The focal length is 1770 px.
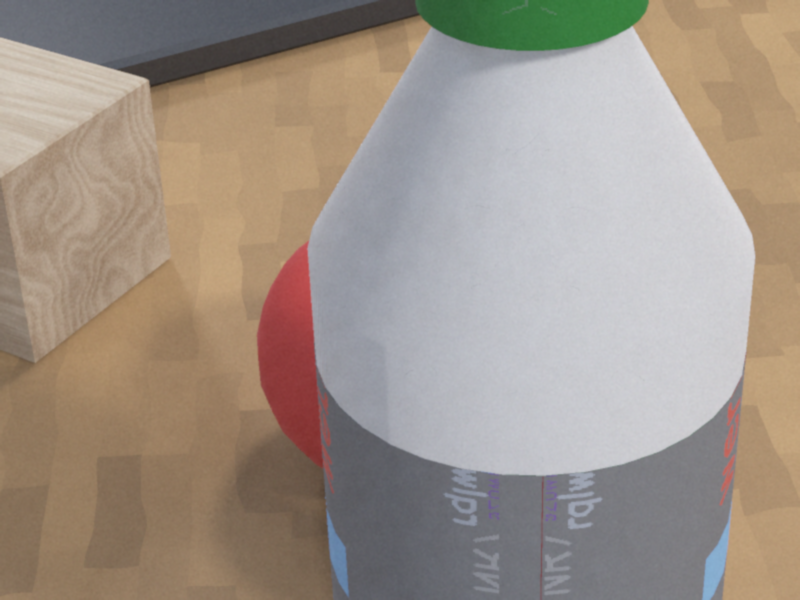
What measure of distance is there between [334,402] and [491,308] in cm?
3.5

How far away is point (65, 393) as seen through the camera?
414mm

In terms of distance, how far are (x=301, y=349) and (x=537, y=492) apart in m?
0.126

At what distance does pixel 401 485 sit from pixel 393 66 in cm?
31.8

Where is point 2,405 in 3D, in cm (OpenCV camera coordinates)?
(-9.2, 2.4, 41.1)

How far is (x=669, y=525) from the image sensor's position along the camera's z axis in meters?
0.246

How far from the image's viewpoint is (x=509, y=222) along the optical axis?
222 millimetres

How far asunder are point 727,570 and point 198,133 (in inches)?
8.86

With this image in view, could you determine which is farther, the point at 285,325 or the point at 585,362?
the point at 285,325

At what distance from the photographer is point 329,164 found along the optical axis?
1.630 ft

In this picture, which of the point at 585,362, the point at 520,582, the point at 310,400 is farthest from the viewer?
the point at 310,400

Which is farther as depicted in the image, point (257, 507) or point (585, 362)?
point (257, 507)

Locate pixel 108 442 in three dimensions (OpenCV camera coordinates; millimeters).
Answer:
(-66, 32, 398)

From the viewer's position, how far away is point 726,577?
0.356 m

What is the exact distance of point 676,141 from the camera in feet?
0.758

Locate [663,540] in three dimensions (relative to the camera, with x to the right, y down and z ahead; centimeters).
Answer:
(3.7, 3.4, 24.6)

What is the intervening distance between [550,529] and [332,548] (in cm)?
4.6

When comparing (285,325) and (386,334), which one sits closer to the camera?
(386,334)

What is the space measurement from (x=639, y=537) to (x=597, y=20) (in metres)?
0.073

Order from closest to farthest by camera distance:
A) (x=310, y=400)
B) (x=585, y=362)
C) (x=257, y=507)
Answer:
1. (x=585, y=362)
2. (x=310, y=400)
3. (x=257, y=507)

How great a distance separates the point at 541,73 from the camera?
0.220m

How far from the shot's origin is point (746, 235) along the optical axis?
245 millimetres

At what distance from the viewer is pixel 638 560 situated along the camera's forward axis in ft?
0.806
